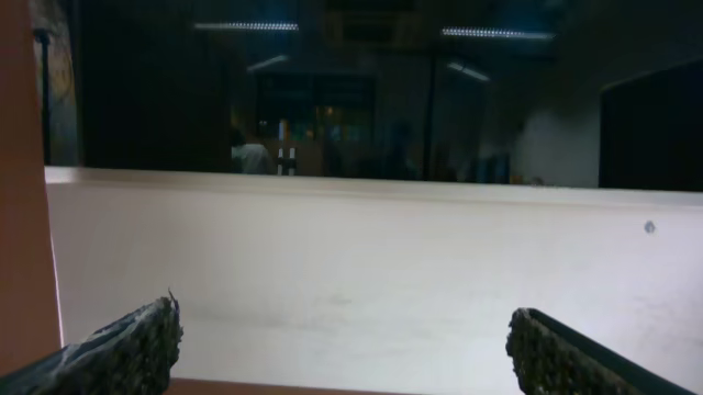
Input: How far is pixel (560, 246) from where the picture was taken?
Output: Approx. 61.9 centimetres.
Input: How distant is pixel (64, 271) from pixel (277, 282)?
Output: Approx. 40.2 centimetres.
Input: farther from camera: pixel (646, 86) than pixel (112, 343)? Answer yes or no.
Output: Yes.
